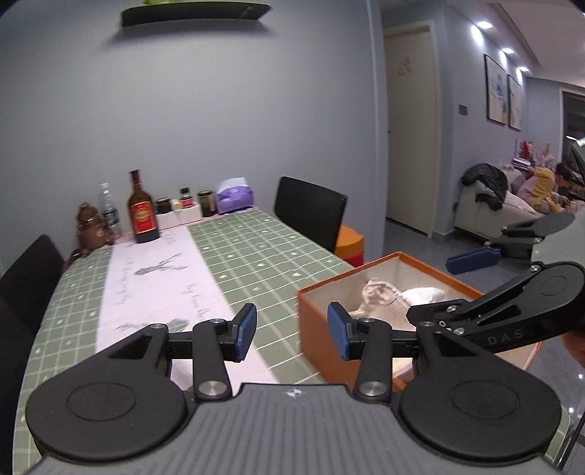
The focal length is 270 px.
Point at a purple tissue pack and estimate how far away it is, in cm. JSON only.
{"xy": [234, 196], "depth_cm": 107.5}
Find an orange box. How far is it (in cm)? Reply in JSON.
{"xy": [322, 289], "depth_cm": 39.3}
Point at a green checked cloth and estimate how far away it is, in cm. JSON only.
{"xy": [256, 249], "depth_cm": 76.3}
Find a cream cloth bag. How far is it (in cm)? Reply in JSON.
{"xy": [380, 296], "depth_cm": 38.0}
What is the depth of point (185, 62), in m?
0.849
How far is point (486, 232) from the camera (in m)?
2.089
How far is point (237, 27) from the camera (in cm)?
88.3
